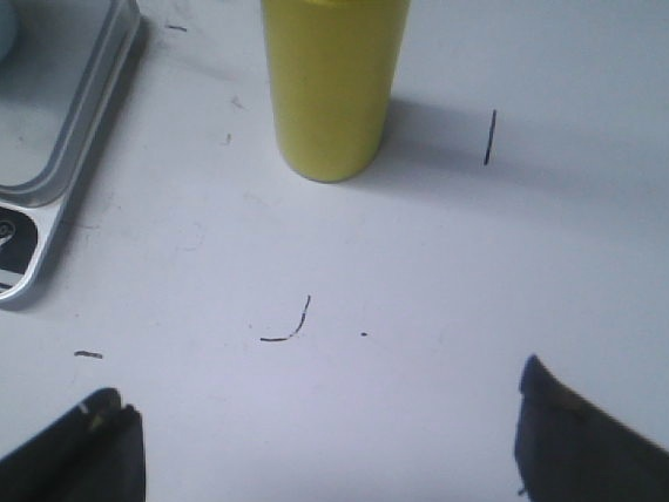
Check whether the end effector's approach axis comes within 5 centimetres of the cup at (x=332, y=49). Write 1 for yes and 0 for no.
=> 0
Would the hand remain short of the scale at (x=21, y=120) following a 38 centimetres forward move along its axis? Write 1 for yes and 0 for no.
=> 0
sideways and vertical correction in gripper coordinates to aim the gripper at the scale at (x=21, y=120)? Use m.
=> It's 0.161 metres to the left and 0.036 metres up.
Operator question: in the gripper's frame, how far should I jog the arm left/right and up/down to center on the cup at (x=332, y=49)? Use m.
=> The in-plane displacement from the gripper axis to the cup at (x=332, y=49) amounts to 0.003 metres to the right and 0.071 metres up.
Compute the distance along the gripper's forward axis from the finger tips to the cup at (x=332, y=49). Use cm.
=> Around 13.9 centimetres forward.
